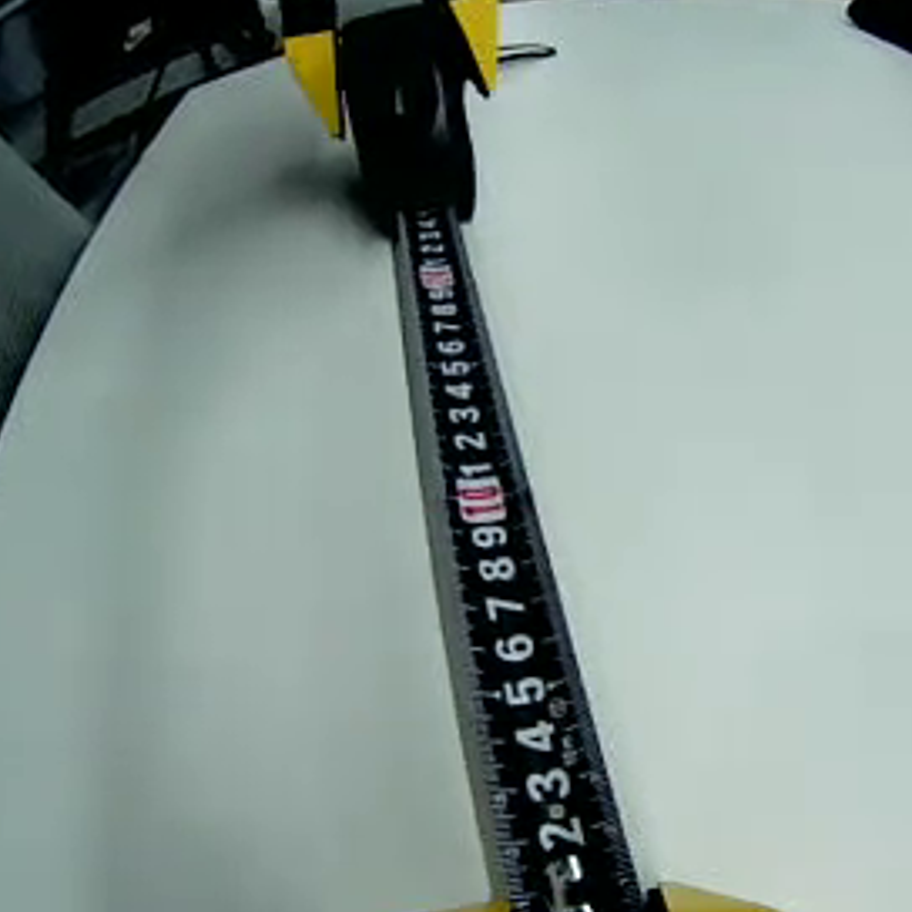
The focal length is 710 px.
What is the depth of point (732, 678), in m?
0.153
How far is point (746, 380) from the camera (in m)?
0.202
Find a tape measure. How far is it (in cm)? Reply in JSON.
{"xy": [531, 749], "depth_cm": 13.3}
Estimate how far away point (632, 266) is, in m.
0.237
